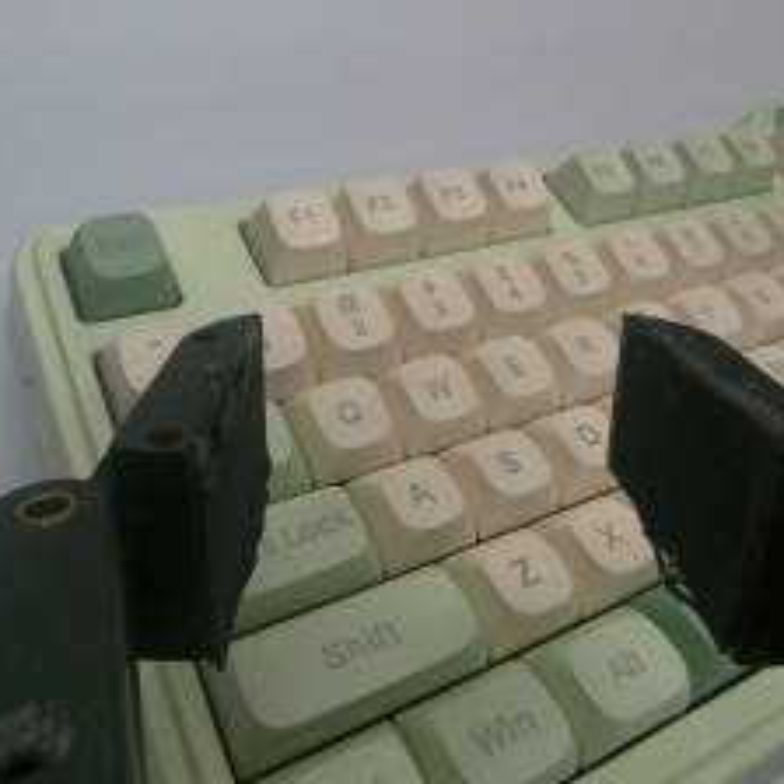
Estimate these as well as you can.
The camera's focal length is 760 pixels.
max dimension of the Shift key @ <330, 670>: 4cm
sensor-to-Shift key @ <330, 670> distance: 11cm
